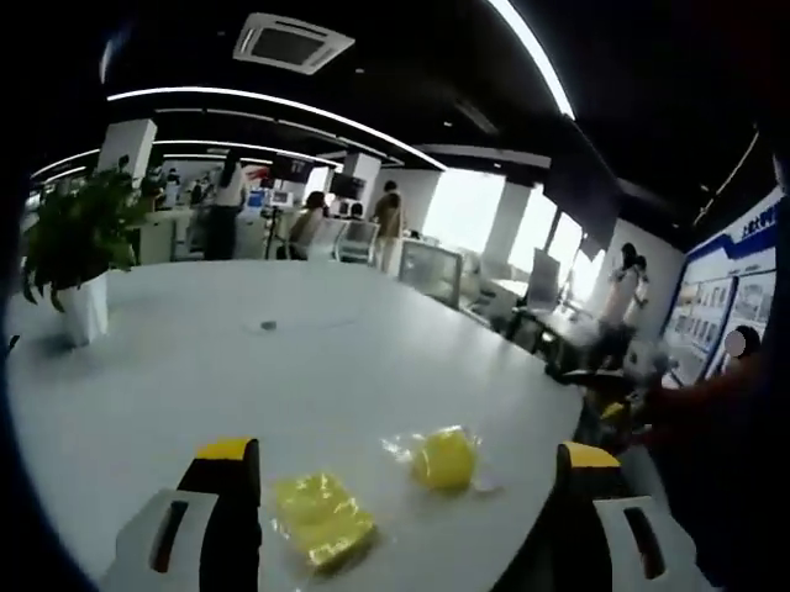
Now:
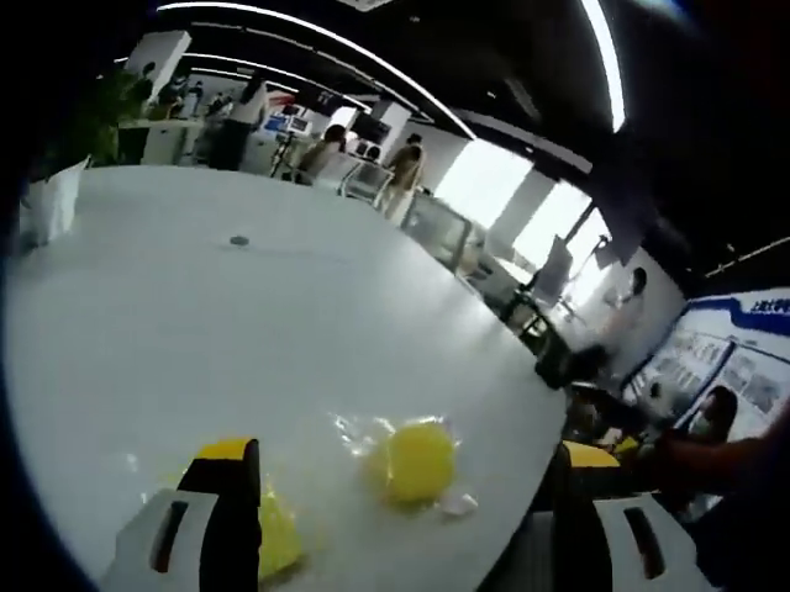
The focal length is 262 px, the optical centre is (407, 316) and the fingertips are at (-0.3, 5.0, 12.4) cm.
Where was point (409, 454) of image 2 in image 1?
[438, 451]
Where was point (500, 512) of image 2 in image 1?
[529, 487]
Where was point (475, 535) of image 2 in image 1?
[509, 506]
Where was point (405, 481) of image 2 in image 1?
[440, 471]
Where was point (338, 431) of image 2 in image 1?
[386, 451]
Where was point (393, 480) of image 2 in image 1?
[431, 474]
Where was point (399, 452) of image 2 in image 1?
[431, 453]
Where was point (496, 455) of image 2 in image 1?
[516, 446]
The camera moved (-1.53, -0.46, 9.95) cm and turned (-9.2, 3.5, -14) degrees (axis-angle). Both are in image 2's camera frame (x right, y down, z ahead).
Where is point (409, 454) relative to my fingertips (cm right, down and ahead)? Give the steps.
Same point in image 1: (438, 451)
Lens distortion: too large to triangulate
Estimated depth ~ 20.6 cm
Right of the camera ~ 0.1 cm
Down from the camera ~ 12.1 cm
Offset = (right, down, depth) - fingertips = (0.1, 12.1, 20.6) - (-0.3, 5.0, 12.4) = (0.4, 7.1, 8.2) cm
Would the fingertips close on that exact spot? no
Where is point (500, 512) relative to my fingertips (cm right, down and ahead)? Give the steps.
Same point in image 1: (529, 487)
Lens distortion: noticeable, but triangulation still works here
With the camera's turn undone = (529, 487) rotated by (9.2, -3.5, 14) degrees = (465, 449)
Shift in y = 449 - 512 = -63 px
Pixels from centre = 449 - 316 = 133 px
Depth = (focal length * move down - pixels from centre * move ahead) / shift = (262 * (-0.46) - 133 * 9.95) / (-63) = (-120.52 - 1323.35) / (-63) = -1443.87 / (-63) = 22.9 cm
Right of the camera ~ 10.9 cm
Down from the camera ~ 23.1 cm
Offset = (right, down, depth) - fingertips = (10.9, 23.1, 22.9) - (-0.3, 5.0, 12.4) = (11.2, 18.1, 10.5) cm
Would the fingertips close on that exact spot? no
